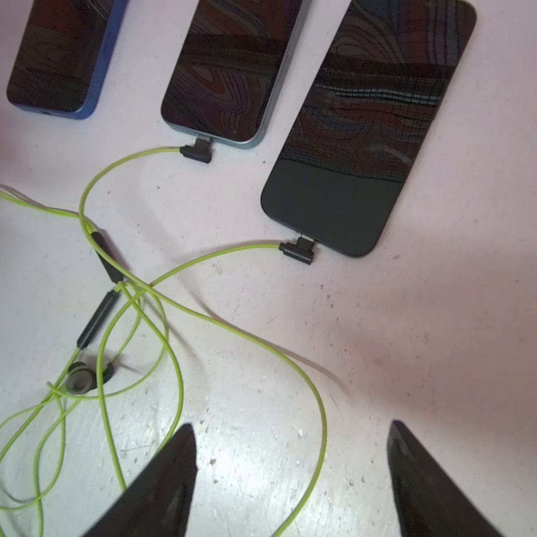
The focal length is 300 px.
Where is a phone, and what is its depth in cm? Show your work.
Position in the image: (346, 159)
Edge pixels: (311, 85), (424, 137)
Span in the image = sqrt((424 - 311)**2 + (137 - 85)**2) = 124 px
Actual span ~ 7.2 cm
Depth = focal length * actual span / span in the image = 300 * 7.2 / 124 = 17.4 cm
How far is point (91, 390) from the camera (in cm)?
18.3
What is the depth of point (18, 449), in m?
0.187
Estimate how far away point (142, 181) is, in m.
0.198
